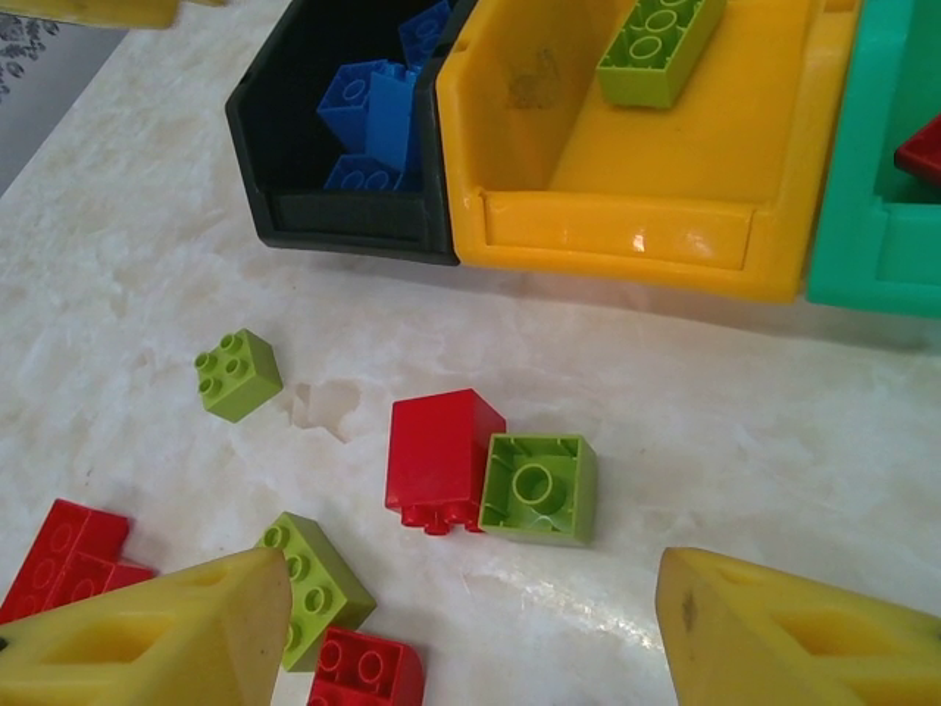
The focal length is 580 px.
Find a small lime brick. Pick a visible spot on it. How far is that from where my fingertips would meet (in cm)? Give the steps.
Where the fingertips would meet: at (474, 577), depth ≈ 9.3 cm
Small lime brick: at (235, 372), depth ≈ 26.4 cm
Ahead = object depth − fingertip depth = 26.4 − 9.3 = 17.1 cm
Right of the fingertips ≈ -10.8 cm
Down from the fingertips ≈ -2.9 cm
Total distance = √(ahead² + right² + down²) = √(17.1² + (-10.8)² + (-2.9)²) = 20.4 cm
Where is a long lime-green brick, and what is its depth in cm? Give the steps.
Pixel: (662, 44)
Opposite edges: (621, 26), (695, 66)
Span in pixels = √((695 − 621)² + (66 − 26)²) = 84 px
True span ≈ 3.7 cm
Depth = focal length × true span / span in pixels = 580 × 3.7 / 84 = 25.5 cm
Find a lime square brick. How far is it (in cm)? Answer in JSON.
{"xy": [537, 489], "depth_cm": 19.2}
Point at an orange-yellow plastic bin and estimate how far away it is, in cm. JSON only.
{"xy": [618, 227], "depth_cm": 19.0}
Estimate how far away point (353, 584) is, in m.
0.211
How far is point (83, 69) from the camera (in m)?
0.626
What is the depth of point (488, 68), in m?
0.207
